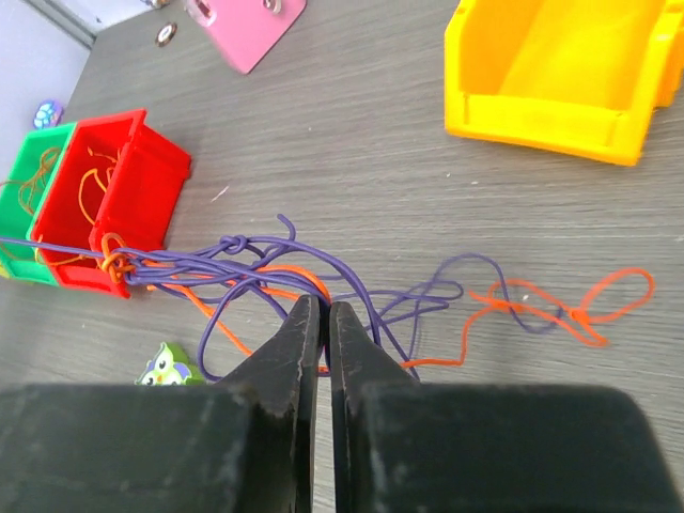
the point at (x=642, y=22) camera range = 30.7 centimetres.
depth order the point at (x=275, y=192) vs the point at (x=83, y=191) - farther = The point at (x=83, y=191).
the point at (x=122, y=99) or the point at (x=558, y=279) farther away = The point at (x=122, y=99).
the point at (x=632, y=143)-the point at (x=604, y=60) closer to camera = The point at (x=632, y=143).
range the point at (x=83, y=191) to the point at (x=275, y=192) = 24.1 centimetres.
